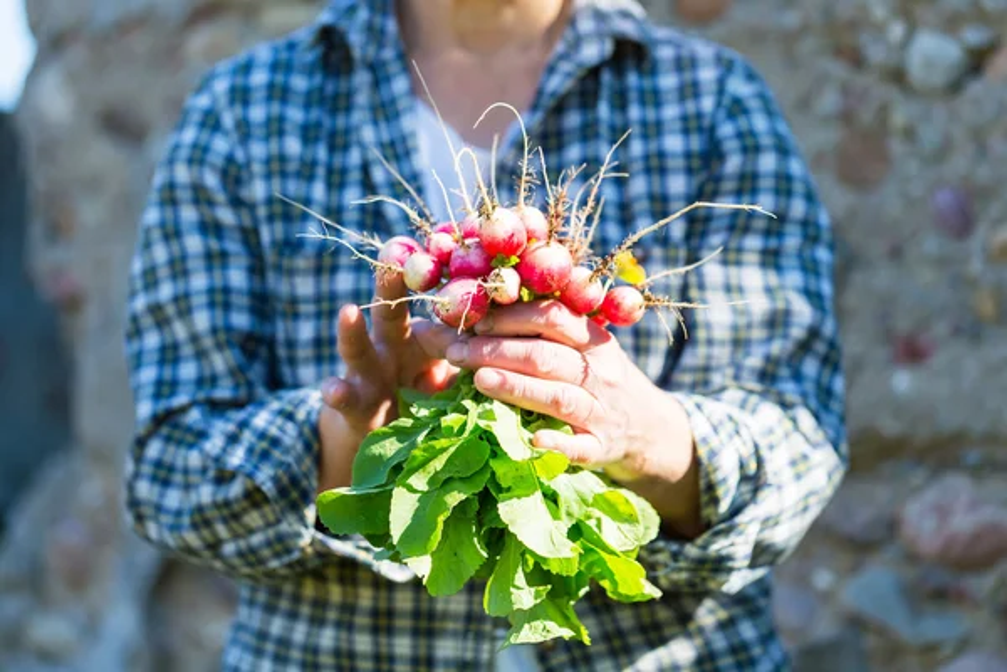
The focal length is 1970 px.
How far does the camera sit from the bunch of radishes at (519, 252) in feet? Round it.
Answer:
4
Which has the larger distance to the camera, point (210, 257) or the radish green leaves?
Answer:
point (210, 257)
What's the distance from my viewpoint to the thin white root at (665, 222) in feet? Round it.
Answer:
4
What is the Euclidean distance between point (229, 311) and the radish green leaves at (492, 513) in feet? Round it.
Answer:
1
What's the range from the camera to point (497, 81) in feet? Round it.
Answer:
4
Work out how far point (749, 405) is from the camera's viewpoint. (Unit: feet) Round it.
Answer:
4
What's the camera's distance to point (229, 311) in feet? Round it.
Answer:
4
